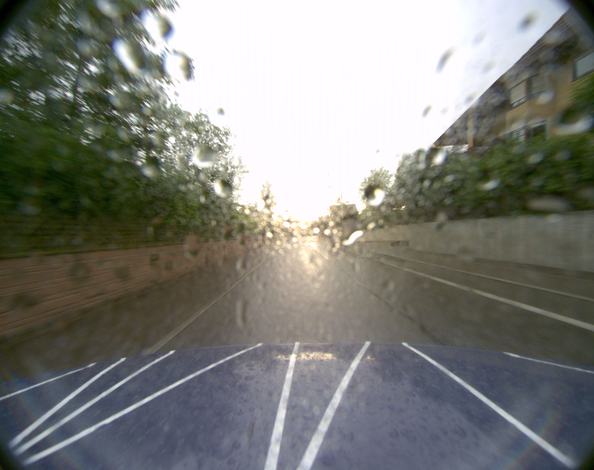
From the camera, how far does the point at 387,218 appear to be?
2580cm

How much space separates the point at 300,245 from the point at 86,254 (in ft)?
72.4

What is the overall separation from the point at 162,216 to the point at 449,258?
43.0ft

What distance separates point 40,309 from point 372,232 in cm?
2669

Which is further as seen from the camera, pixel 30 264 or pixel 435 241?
pixel 435 241

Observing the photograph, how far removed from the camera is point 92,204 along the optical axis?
16.1ft

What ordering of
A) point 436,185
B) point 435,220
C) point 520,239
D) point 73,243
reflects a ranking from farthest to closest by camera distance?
1. point 435,220
2. point 436,185
3. point 520,239
4. point 73,243

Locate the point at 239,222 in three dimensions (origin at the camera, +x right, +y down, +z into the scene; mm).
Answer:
(-5040, -1302, 17933)

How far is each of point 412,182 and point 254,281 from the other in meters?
10.1

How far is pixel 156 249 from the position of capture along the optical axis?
6.75 meters

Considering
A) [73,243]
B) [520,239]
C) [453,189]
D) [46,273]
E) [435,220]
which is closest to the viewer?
[46,273]

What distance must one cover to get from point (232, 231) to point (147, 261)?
33.8ft

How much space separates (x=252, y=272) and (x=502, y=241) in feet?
32.4

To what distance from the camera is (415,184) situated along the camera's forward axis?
41.6 ft

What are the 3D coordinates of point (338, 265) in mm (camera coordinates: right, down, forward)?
(2022, 1426, 10557)

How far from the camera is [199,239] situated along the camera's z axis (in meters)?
10.6

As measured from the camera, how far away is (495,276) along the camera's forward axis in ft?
26.4

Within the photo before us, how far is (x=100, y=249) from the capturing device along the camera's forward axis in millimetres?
5741

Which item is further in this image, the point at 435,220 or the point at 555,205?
the point at 435,220

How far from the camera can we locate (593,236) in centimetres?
538

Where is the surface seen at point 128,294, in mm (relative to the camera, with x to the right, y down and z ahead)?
(-4522, 1517, 5567)

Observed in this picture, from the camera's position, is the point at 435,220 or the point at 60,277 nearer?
the point at 60,277

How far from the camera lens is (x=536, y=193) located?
23.1 feet
